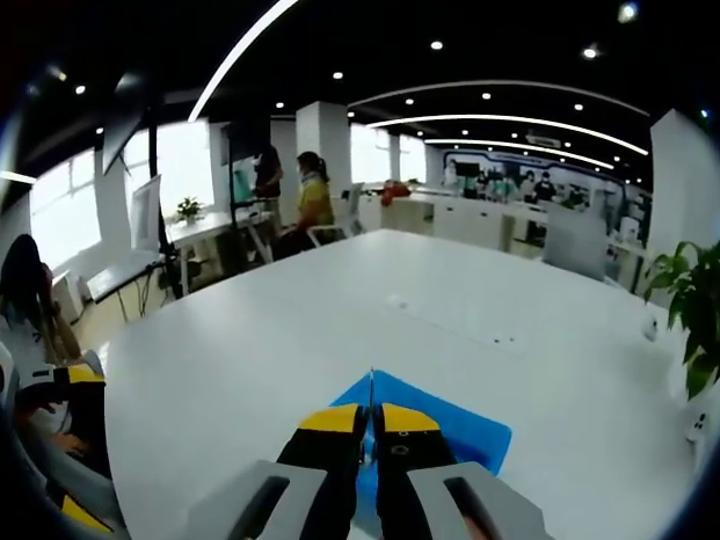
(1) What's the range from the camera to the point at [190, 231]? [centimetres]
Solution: 180.3 centimetres.
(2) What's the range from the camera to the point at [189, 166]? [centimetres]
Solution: 326.7 centimetres.
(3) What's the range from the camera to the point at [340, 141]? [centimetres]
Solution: 390.1 centimetres.
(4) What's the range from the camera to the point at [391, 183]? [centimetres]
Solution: 312.1 centimetres.
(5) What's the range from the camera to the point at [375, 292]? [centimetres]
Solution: 54.8 centimetres.
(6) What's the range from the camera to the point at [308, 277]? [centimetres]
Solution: 64.5 centimetres.
